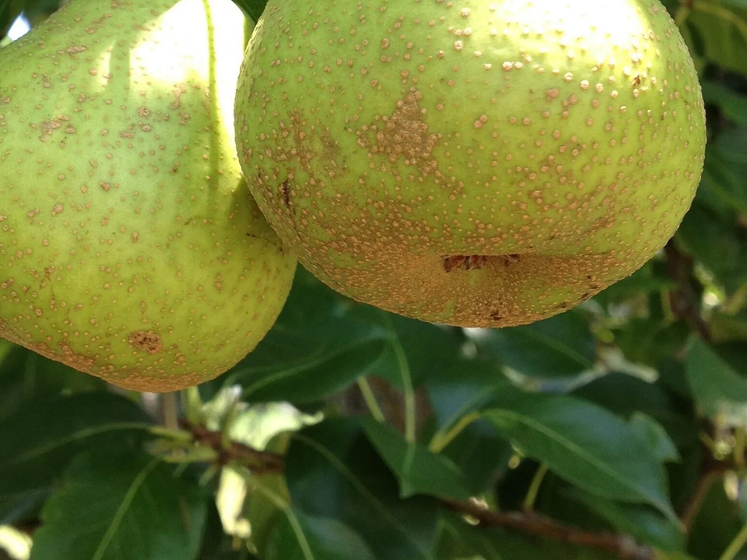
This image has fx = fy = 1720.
Give your best guess for how wide the tree branch located at column 554, row 531 is. Measure in mm.
-> 6 mm.
When you look at this picture and think about how far things are from the camera, which would you say is nearer, the green pear located at column 463, row 106 or the tree branch located at column 554, row 531?
[A] the green pear [B] the tree branch
-> [A]
how far is the green pear located at column 463, row 106 from the tree branch located at column 554, row 531 in real life
[A] 296 mm [B] 602 mm
-> [A]
